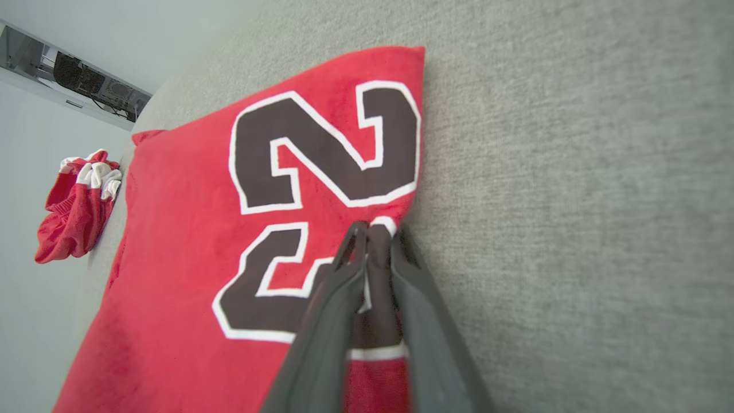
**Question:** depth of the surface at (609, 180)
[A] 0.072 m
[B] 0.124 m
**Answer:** A

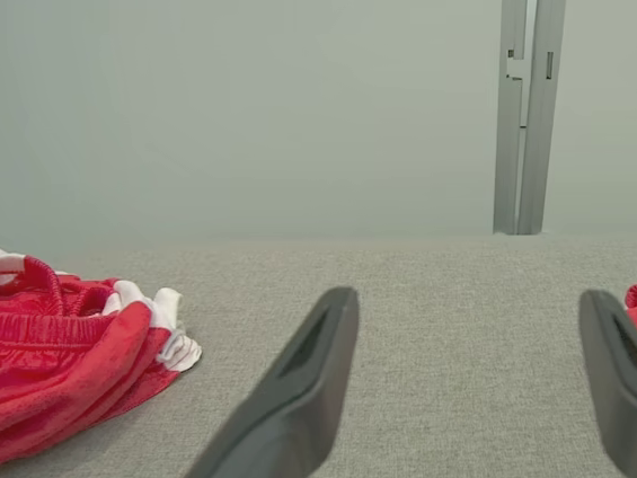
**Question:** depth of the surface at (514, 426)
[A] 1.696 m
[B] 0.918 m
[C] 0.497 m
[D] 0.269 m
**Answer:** D

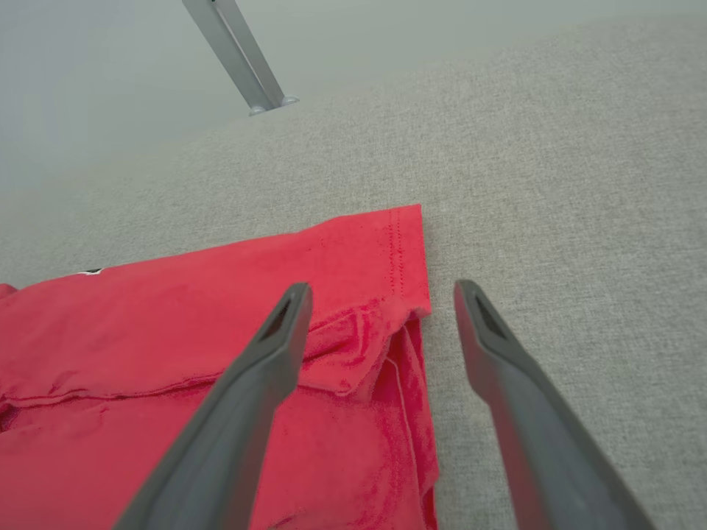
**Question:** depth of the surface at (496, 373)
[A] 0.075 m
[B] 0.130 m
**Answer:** A

